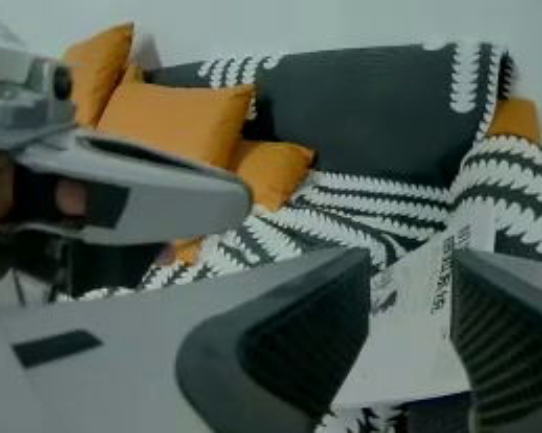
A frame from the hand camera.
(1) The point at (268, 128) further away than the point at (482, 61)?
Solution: Yep
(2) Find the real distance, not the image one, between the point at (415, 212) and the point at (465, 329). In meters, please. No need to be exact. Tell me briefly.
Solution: It comes to 0.52 m.
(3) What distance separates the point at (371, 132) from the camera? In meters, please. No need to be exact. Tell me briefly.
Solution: Somewhere near 0.61 m.
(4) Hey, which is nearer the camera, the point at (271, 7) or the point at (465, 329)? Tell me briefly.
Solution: The point at (465, 329) is nearer the lens.
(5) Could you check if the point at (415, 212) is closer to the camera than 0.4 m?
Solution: Nope
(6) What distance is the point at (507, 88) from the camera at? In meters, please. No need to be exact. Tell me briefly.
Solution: Its depth is about 0.45 m.
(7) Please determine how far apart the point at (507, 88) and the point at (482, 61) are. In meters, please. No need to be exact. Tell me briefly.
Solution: Around 0.11 m.
